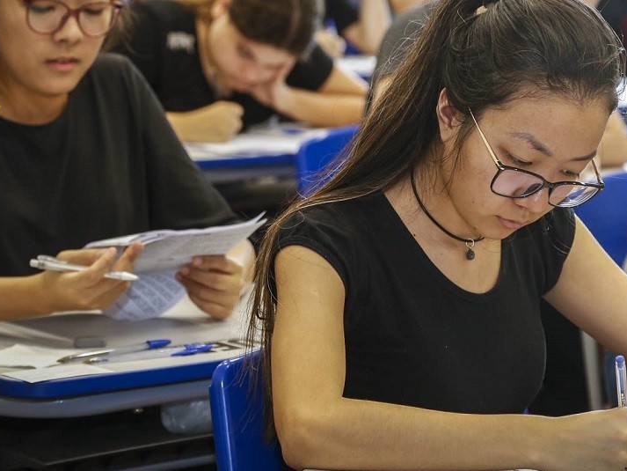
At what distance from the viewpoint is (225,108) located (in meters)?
3.48

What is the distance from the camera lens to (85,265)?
178 centimetres

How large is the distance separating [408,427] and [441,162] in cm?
34

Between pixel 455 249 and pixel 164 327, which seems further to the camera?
pixel 164 327

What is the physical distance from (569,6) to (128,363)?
75 centimetres

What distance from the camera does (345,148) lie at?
4.99 feet

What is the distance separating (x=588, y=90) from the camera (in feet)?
4.14

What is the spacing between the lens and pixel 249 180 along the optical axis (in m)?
3.98

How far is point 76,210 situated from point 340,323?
98 centimetres

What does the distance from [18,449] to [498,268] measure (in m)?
0.77

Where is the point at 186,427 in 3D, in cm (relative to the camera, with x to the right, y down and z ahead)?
(-19, 29, 180)

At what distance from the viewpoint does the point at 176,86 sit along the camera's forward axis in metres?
3.60

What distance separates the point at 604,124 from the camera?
128cm

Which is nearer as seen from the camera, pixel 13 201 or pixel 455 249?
pixel 455 249

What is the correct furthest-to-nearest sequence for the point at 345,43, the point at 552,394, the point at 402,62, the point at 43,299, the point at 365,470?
the point at 345,43 → the point at 552,394 → the point at 43,299 → the point at 402,62 → the point at 365,470

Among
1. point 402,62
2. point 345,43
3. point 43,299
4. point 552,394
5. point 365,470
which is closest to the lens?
point 365,470

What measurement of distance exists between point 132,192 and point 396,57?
0.82 m

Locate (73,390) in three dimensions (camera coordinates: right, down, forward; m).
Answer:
(-0.30, 0.20, 1.51)

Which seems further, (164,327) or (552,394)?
(552,394)

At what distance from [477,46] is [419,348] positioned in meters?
0.35

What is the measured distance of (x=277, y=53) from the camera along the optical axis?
3362 mm

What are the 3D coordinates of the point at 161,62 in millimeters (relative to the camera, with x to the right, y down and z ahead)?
(-452, -513, 3533)

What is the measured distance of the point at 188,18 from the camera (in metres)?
3.55
